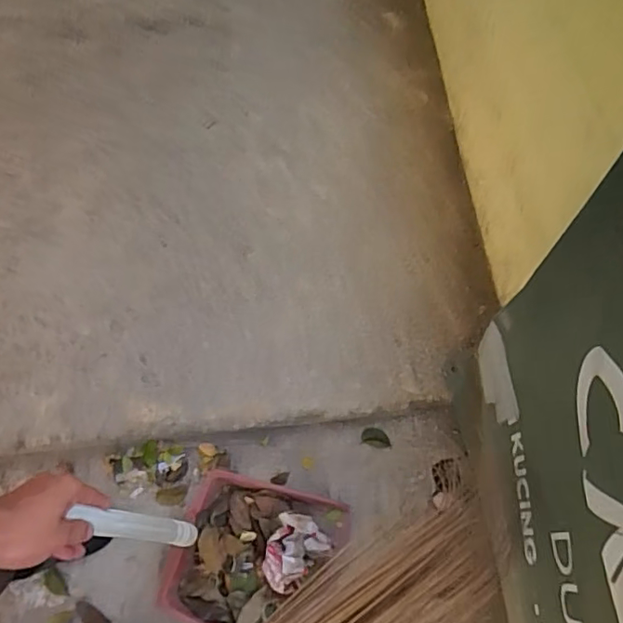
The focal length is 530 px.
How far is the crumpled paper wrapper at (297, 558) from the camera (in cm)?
88.4
